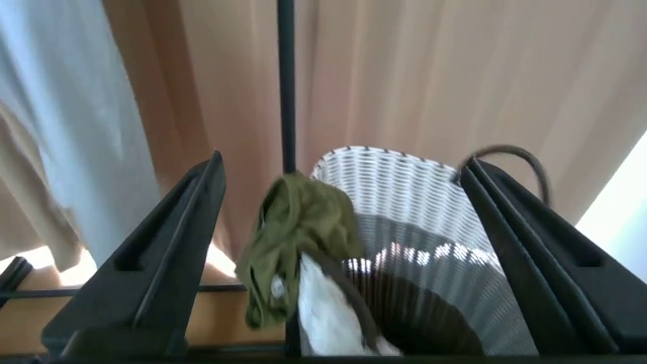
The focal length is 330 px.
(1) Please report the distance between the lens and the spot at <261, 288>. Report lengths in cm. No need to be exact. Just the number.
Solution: 42
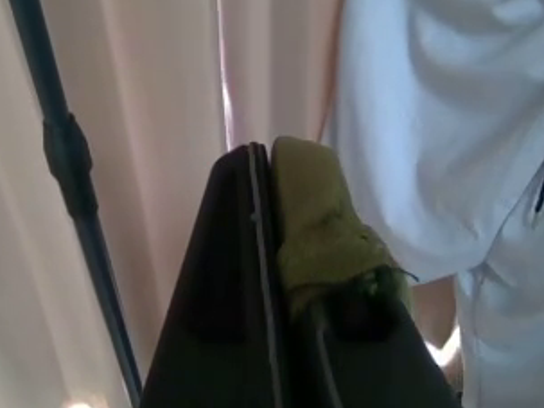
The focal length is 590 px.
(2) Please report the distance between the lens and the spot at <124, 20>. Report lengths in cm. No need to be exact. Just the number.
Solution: 59
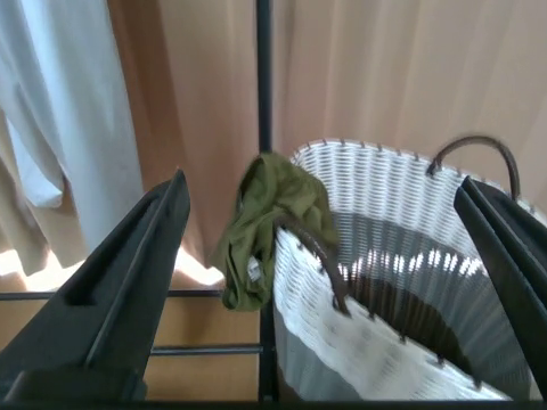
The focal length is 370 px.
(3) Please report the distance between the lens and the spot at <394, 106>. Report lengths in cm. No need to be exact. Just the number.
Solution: 77
